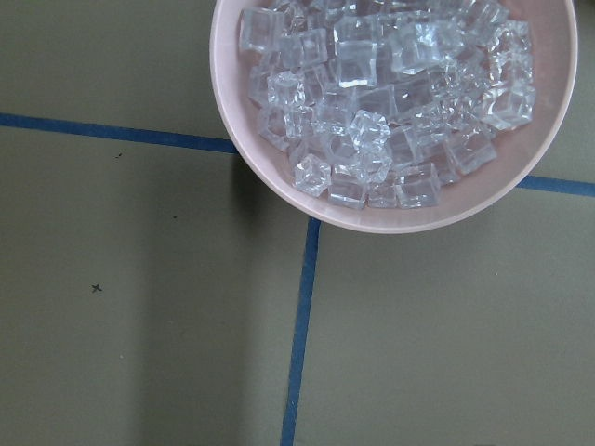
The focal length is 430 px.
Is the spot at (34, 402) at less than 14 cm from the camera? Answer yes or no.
no
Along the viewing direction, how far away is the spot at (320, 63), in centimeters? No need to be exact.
27 cm
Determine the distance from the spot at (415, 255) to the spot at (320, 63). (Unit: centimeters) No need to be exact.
17 cm
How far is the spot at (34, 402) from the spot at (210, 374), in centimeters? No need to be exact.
15 cm
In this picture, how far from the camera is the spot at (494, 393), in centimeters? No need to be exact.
35 cm
